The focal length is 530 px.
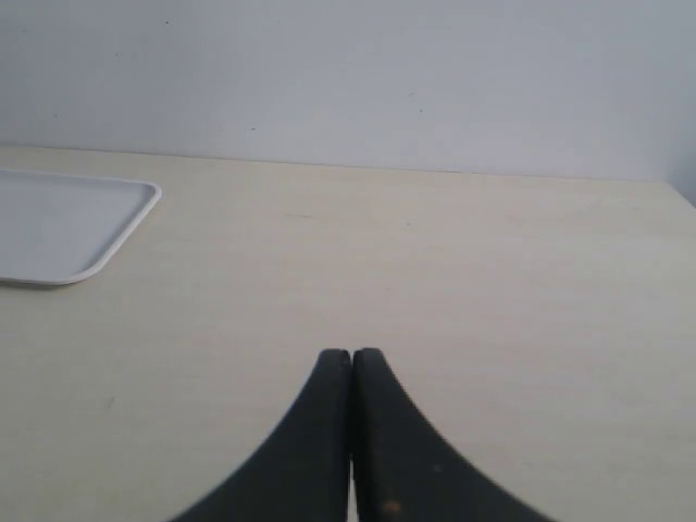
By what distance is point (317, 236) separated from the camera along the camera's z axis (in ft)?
1.778

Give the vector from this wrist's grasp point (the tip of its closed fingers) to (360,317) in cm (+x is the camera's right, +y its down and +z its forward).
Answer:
(1.0, 3.0, 32.0)

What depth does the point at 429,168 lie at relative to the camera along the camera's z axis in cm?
69.0

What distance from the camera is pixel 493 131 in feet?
2.166

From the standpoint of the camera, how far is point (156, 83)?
0.643m

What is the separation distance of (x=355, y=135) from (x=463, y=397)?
38.8cm

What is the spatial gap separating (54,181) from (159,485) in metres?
0.426

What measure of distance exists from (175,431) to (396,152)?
1.464 feet

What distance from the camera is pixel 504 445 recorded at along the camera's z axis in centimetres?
34.2

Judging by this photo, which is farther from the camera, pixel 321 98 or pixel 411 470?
pixel 321 98

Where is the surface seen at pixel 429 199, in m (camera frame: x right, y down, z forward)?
(0.096, -0.047, 0.624)

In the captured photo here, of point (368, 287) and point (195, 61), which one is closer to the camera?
point (368, 287)

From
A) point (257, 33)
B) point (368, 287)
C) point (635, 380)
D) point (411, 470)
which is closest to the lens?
point (411, 470)

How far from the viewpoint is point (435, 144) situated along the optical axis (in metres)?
0.672

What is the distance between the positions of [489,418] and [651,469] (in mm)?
99

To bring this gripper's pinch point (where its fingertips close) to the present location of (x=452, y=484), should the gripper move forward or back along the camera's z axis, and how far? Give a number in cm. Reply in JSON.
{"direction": "back", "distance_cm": 5.2}

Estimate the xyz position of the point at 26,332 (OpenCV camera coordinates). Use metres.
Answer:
(-0.241, 0.070, 0.408)

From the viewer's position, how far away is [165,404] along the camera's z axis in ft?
1.170

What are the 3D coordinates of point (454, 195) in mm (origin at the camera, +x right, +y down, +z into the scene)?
(128, -53, 639)

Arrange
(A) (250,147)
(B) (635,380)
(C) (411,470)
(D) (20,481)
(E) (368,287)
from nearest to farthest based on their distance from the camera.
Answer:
1. (C) (411,470)
2. (D) (20,481)
3. (B) (635,380)
4. (E) (368,287)
5. (A) (250,147)

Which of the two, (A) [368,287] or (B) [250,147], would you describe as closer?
(A) [368,287]

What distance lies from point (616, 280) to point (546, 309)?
9.5cm

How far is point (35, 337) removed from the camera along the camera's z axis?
0.404 m

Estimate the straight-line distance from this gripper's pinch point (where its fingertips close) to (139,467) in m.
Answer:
0.253

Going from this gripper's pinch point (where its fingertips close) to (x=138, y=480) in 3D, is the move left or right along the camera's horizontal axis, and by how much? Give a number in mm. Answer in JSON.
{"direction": "left", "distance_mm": 121}

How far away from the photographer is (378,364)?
105 mm

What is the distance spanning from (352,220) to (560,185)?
0.936ft
